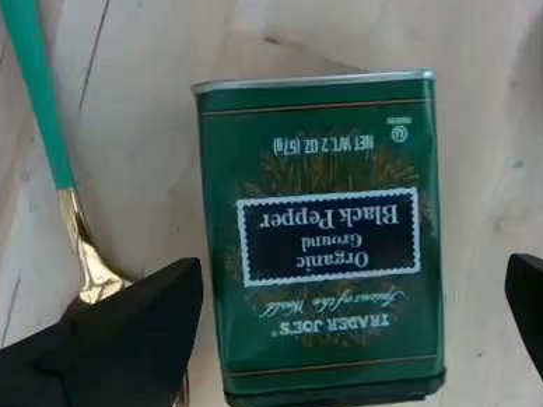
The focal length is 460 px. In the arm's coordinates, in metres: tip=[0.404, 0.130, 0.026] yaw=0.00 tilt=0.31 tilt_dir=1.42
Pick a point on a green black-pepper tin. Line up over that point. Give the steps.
Green black-pepper tin: pixel (322, 241)
Going straight down, the gripper lands at: (364, 280)
Error right in the image ≈ -0.010 m
Error up in the image ≈ 0.010 m
Image right, in the arm's axes = (cos(yaw), sin(yaw)) = (cos(0.00), sin(0.00)) = (1.000, 0.000)
Image up, in the arm's axes = (-sin(yaw), cos(yaw)) = (0.000, 1.000)
Move = error right · image right + error up · image up = -0.010 · (1.000, 0.000) + 0.010 · (0.000, 1.000) = (-0.010, 0.010) m
Goal = tip + move = (0.404, 0.130) + (-0.010, 0.010) = (0.394, 0.140) m
Distance to move = √((-0.010)² + 0.010²) = 0.014 m
Lined up already (within 0.02 m)? 0.014 < 0.02, so yes
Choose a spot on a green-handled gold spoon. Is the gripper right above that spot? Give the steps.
Green-handled gold spoon: pixel (31, 81)
Going straight down, the gripper lands at: (364, 280)
Error right in the image ≈ -0.090 m
Error up in the image ≈ 0.052 m
Image right, in the arm's axes = (cos(yaw), sin(yaw)) = (cos(0.00), sin(0.00)) = (1.000, 0.000)
Image up, in the arm's axes = (-sin(yaw), cos(yaw)) = (0.000, 1.000)
Move = error right · image right + error up · image up = -0.090 · (1.000, 0.000) + 0.052 · (0.000, 1.000) = (-0.090, 0.052) m
Goal = tip + move = (0.404, 0.130) + (-0.090, 0.052) = (0.314, 0.182) m
Distance to move = √((-0.090)² + 0.052²) = 0.104 m
Lined up (within 0.02 m)? 0.104 ≥ 0.02, so no
